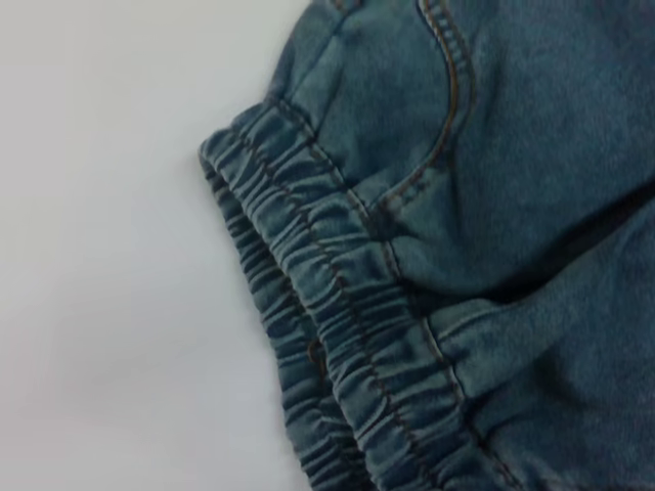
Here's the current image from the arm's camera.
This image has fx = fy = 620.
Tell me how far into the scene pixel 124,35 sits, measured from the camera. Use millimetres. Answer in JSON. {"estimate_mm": 287}
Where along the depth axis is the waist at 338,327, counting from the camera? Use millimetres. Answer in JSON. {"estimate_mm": 234}
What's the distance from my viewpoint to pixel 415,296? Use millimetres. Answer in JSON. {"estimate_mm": 235}
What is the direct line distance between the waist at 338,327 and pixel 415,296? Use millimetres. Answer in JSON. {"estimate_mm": 31}
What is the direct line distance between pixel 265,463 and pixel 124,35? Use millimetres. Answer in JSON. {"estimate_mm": 198}
